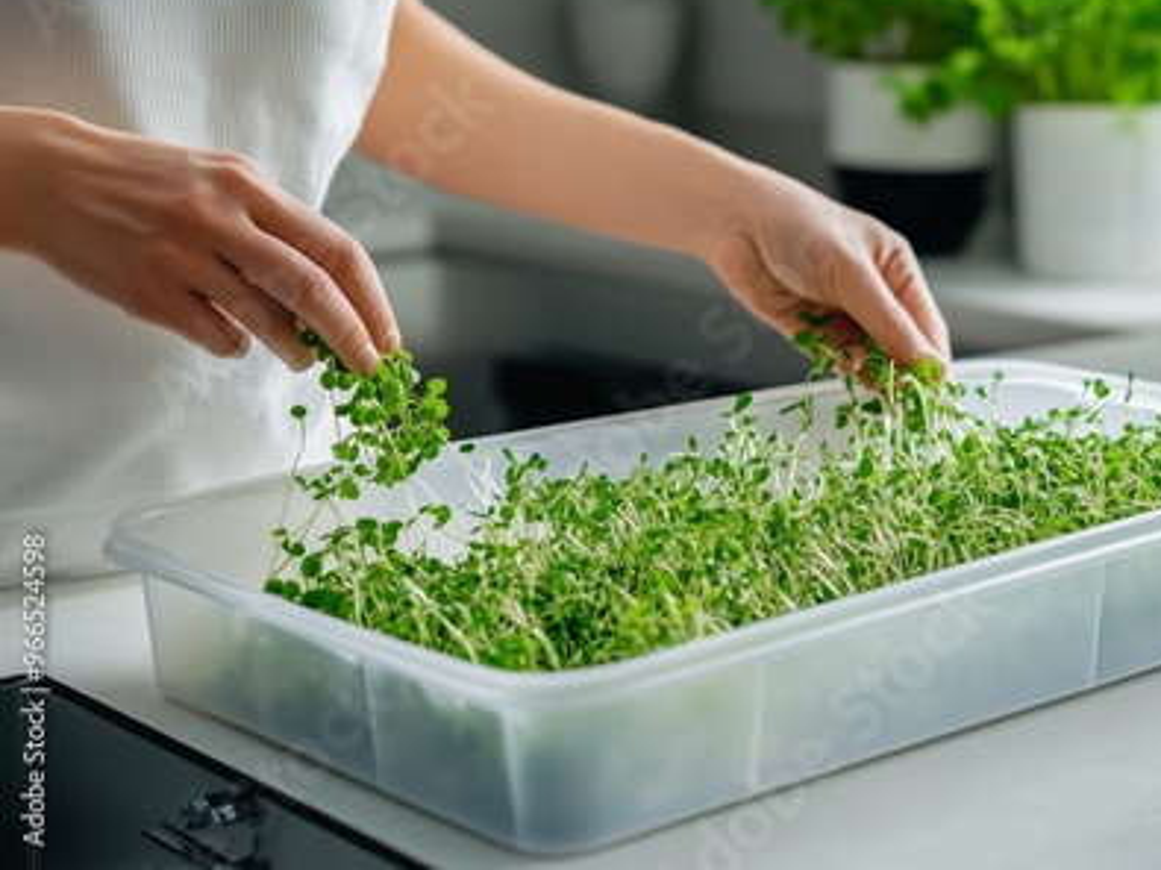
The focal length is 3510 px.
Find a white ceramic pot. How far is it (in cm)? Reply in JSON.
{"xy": [1109, 189], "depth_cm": 263.4}
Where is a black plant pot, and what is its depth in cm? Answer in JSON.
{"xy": [906, 157], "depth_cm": 274.9}
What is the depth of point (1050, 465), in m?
1.719
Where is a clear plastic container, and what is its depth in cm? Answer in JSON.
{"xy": [759, 668], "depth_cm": 150.0}
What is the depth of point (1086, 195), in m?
2.642
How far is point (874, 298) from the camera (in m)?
1.820
